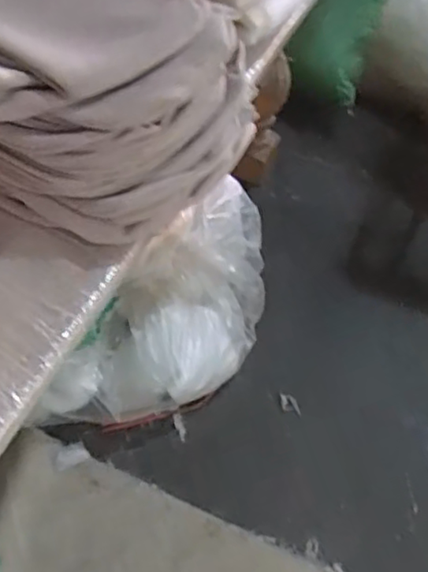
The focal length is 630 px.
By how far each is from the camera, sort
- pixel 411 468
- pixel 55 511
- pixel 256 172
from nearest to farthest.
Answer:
pixel 55 511
pixel 411 468
pixel 256 172

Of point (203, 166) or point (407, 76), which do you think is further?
point (407, 76)

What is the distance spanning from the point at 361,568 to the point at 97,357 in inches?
23.08

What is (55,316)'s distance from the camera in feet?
1.802

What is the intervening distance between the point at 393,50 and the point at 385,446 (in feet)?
3.348

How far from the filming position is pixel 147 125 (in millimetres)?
543

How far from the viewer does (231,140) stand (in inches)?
23.96

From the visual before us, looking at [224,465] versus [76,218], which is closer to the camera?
[76,218]

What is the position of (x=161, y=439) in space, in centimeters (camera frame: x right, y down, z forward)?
(-10.7, 30.0, 128.2)

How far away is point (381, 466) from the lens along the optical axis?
1.291 m

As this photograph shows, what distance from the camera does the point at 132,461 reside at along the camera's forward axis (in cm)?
124.2

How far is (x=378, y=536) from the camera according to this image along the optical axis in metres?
1.201

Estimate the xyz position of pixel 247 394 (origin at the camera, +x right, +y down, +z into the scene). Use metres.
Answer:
(0.064, 0.220, 1.350)

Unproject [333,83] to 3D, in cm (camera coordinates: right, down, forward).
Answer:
(31.3, -54.0, 166.5)

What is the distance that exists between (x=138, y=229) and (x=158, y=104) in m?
0.121

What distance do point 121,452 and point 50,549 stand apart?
0.211m

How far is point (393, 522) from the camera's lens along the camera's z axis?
1.221 meters

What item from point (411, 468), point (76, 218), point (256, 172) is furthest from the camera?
point (256, 172)

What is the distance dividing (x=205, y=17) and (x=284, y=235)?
1059mm

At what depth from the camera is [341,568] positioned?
1157 mm

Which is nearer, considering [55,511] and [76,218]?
[76,218]

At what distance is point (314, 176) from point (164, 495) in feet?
2.929

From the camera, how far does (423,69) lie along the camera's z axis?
1.625 meters
